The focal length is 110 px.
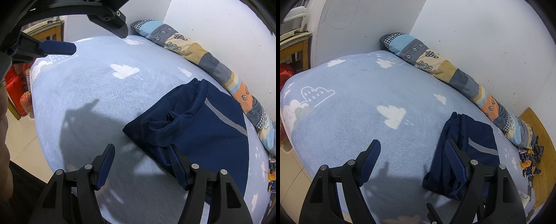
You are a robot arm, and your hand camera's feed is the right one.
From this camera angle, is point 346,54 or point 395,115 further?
point 346,54

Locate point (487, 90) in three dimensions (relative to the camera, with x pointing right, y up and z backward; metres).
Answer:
(0.895, 0.267, -1.036)

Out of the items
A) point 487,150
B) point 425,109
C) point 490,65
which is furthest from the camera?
point 490,65

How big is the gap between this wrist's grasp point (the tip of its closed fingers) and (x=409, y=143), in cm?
13.8

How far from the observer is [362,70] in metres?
0.401

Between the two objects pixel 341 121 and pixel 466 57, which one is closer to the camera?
pixel 341 121

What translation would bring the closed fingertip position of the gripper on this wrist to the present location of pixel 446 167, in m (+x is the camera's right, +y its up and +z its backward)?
(0.069, -0.080, -0.061)

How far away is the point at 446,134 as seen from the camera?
0.984 ft

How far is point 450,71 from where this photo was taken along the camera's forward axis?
2.136 feet

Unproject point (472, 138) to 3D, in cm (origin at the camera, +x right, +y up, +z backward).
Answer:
(18.6, -8.2, -28.7)

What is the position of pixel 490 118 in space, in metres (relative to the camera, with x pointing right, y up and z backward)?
(0.587, -0.048, -0.650)

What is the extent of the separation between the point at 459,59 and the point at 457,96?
0.629m

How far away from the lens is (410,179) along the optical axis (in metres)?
0.193

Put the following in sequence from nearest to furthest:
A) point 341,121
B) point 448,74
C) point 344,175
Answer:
point 344,175
point 341,121
point 448,74

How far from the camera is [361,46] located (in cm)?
55.2

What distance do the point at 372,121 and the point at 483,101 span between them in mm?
725

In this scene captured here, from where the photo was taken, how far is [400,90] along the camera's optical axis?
1.356ft

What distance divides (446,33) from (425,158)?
1195mm

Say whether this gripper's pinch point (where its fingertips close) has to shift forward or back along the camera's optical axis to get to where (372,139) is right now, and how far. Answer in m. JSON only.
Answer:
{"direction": "forward", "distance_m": 0.093}

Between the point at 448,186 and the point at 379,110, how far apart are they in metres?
0.256

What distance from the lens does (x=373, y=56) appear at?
1.818 ft

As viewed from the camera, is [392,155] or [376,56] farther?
[376,56]

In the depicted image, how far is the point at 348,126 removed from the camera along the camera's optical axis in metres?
0.214

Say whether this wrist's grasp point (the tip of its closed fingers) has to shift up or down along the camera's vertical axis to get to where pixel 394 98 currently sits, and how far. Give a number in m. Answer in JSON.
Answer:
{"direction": "up", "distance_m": 0.081}

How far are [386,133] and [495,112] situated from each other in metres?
0.781

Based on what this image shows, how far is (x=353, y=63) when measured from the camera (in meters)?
0.408

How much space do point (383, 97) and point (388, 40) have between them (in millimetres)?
582
